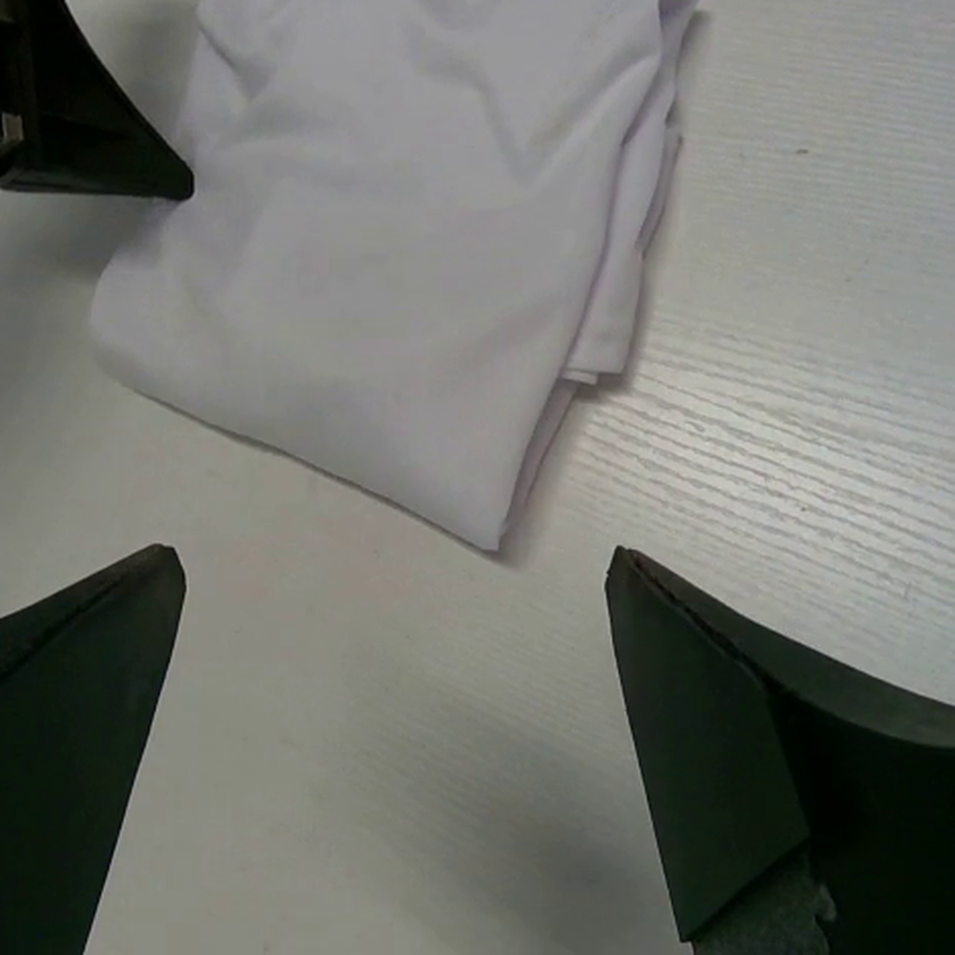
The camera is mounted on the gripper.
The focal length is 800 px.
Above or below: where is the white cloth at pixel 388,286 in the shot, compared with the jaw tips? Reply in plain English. In the shot, the white cloth at pixel 388,286 is above the jaw tips.
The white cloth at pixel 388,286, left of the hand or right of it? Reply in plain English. The white cloth at pixel 388,286 lies to the gripper's left.
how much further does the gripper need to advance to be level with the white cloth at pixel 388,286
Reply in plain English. The gripper's remaining advance to be level with the white cloth at pixel 388,286 is 189 millimeters.
